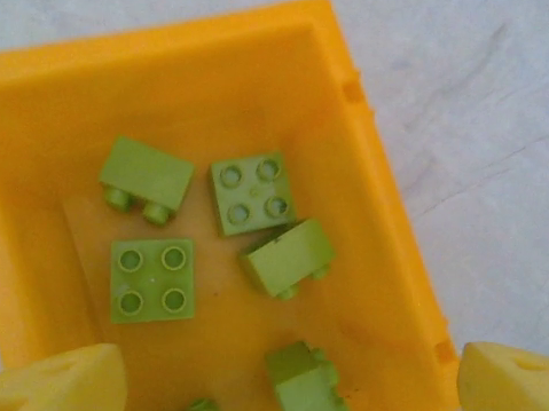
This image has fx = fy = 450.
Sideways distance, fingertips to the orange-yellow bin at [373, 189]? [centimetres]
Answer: 2.7 to the right
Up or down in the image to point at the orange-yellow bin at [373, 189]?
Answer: up
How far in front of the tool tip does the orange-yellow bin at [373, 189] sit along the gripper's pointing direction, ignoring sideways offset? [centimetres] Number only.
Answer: 6.3
